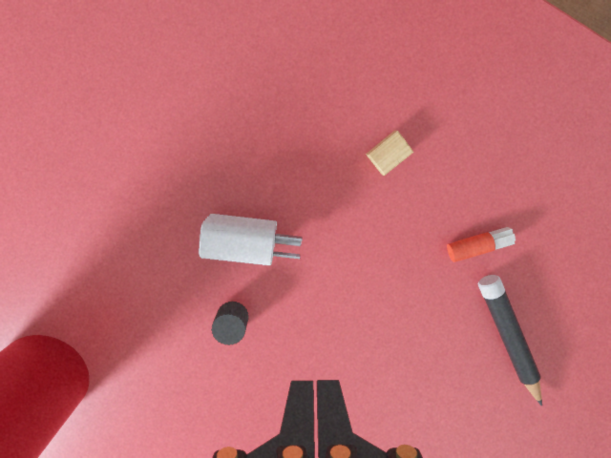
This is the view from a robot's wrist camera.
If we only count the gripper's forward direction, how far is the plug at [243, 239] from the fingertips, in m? Close to 0.148 meters.
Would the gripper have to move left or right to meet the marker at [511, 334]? Right, I think.
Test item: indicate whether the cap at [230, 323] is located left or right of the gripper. Left, I think.
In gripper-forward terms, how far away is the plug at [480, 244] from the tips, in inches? The plug at [480, 244]: 7.0 inches.
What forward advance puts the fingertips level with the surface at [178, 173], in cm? The surface at [178, 173] is 18.2 centimeters ahead.
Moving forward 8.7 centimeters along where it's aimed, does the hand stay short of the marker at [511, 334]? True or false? true
